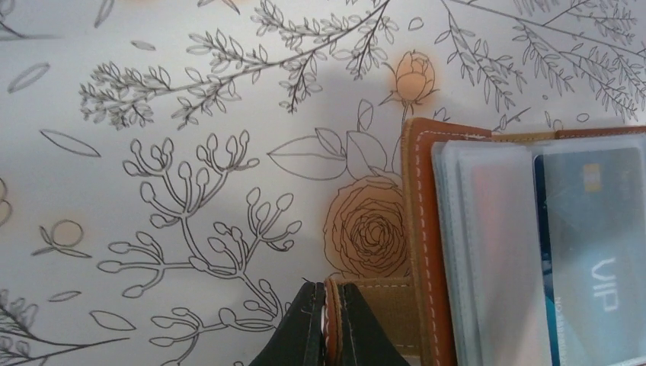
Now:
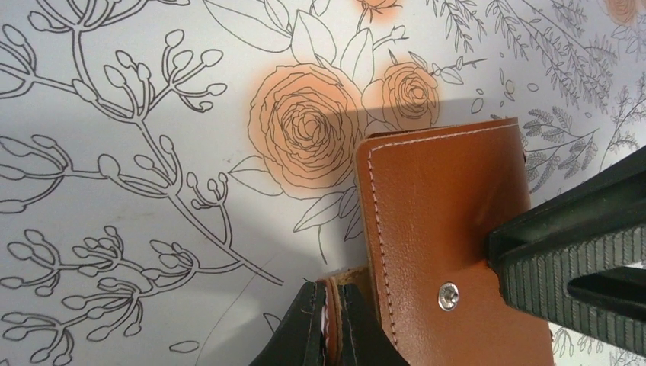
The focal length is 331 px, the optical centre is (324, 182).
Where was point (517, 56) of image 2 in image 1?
[562, 91]
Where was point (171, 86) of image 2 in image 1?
[258, 237]
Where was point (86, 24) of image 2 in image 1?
[189, 210]
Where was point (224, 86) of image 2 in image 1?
[299, 223]
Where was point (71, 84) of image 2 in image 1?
[189, 261]
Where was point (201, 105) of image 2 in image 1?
[285, 245]
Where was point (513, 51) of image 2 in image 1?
[556, 88]
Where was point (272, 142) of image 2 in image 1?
[346, 257]
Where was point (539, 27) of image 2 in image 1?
[582, 51]
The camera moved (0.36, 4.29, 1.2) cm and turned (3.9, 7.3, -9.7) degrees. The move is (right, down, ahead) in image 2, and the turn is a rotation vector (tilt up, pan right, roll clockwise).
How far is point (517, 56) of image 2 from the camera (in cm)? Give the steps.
Match in image 1: (562, 91)
Lens distortion: small
Corrected for the turn = (562, 91) rotated by (-3.9, -7.3, 9.7) degrees = (510, 155)
Disparity in y = 155 - 56 = 99 px
Pixels from centre = 155 - 182 = -27 px
Depth = (focal length * move down - pixels from centre * move ahead) / disparity = (331 * 4.29 - (-27) * 1.2) / 99 = (1419.99 - (-32.4)) / 99 = 1452.39 / 99 = 14.7 cm
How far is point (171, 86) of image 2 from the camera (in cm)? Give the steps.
Match in image 1: (258, 237)
Lens distortion: small
Corrected for the turn = (258, 237) rotated by (-3.9, -7.3, 9.7) degrees = (201, 247)
Disparity in y = 247 - 86 = 161 px
Pixels from centre = 247 - 182 = 65 px
Depth = (focal length * move down - pixels from centre * move ahead) / disparity = (331 * 4.29 - 65 * 1.2) / 161 = (1419.99 - 78) / 161 = 1341.99 / 161 = 8.3 cm
